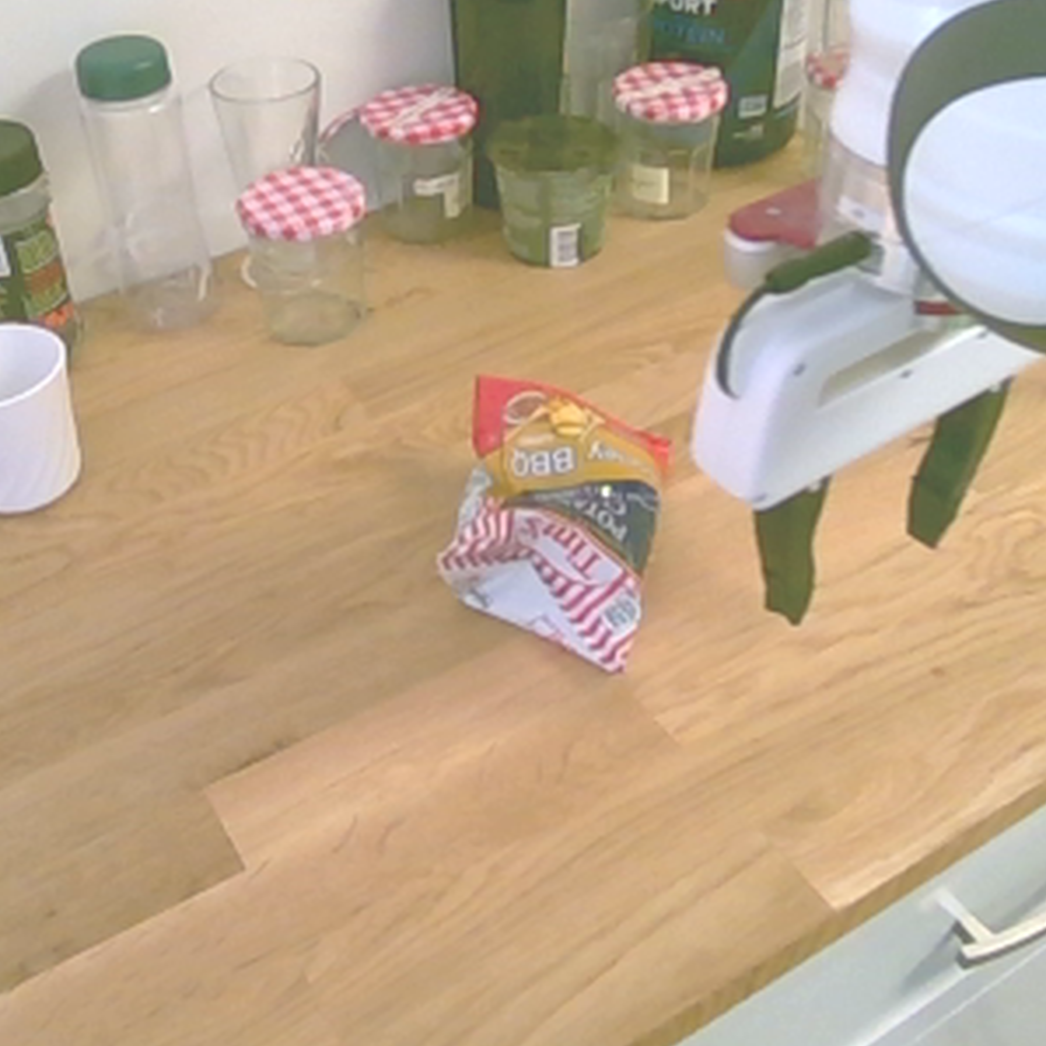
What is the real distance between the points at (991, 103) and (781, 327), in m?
0.154
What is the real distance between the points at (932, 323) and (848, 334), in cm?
5.4
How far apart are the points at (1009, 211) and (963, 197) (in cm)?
1.3
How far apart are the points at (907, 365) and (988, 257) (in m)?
0.178
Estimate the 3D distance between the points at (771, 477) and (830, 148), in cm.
12.3
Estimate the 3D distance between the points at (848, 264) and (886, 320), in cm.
2.7
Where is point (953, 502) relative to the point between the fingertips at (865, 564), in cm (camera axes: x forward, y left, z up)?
-0.6, -3.7, 2.9
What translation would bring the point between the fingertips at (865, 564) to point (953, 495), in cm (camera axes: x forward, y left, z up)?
-0.8, -3.7, 3.2
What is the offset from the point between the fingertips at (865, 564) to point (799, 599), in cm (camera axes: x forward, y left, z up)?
-3.1, 3.9, -1.1
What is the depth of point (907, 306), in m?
0.511
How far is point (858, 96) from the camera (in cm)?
48.6
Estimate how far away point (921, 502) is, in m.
0.645
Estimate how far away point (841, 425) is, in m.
0.527
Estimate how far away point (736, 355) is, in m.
0.494
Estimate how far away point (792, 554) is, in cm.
58.7
